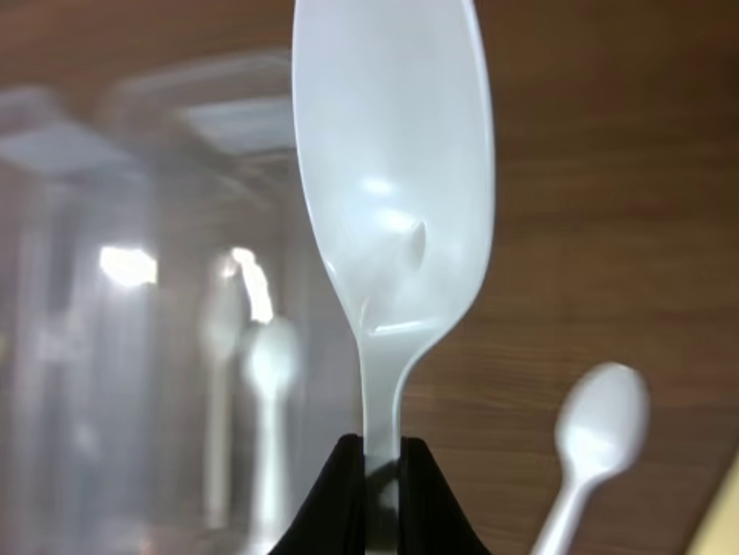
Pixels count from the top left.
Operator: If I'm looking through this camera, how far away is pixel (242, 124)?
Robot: That's 0.322 m.
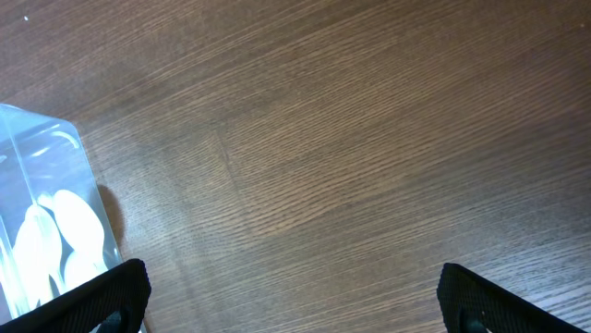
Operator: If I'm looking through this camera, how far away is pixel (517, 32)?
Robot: That's 0.227 m.
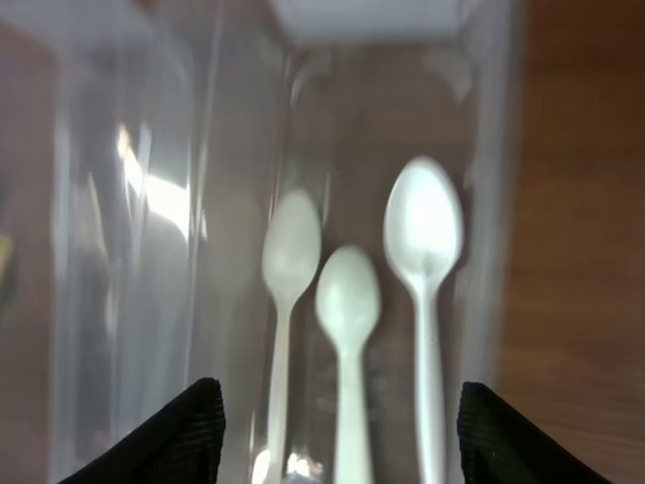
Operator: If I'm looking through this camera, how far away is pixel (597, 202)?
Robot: That's 0.207 m.
